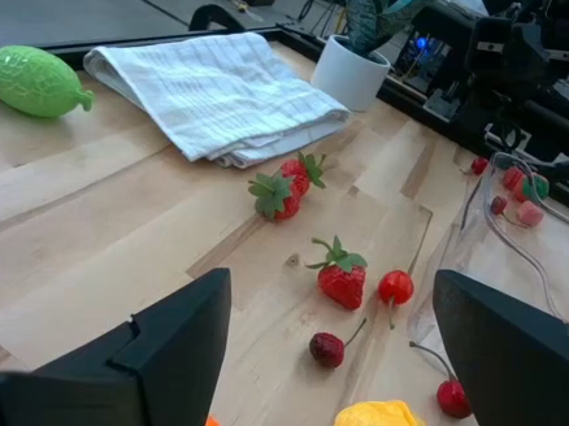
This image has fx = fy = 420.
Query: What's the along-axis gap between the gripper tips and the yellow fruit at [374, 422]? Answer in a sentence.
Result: That'd be 5.2cm.
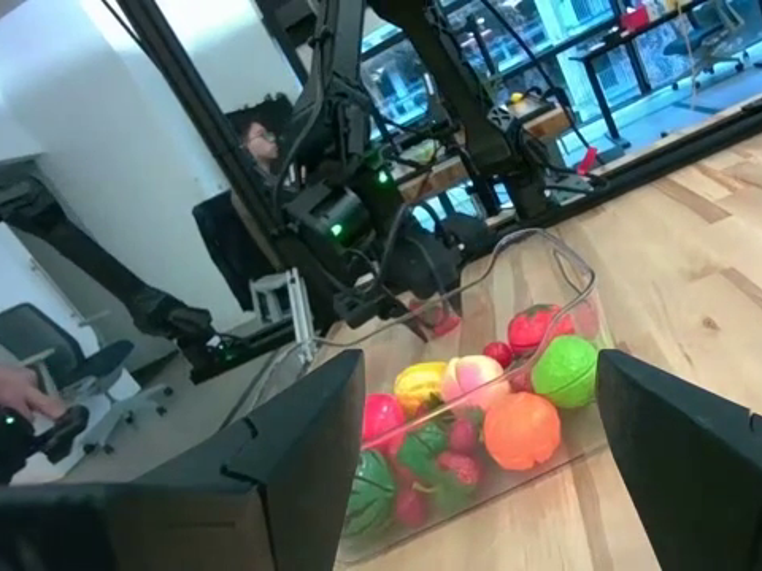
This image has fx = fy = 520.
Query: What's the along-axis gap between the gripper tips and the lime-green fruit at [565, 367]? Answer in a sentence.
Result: That'd be 17.1cm.
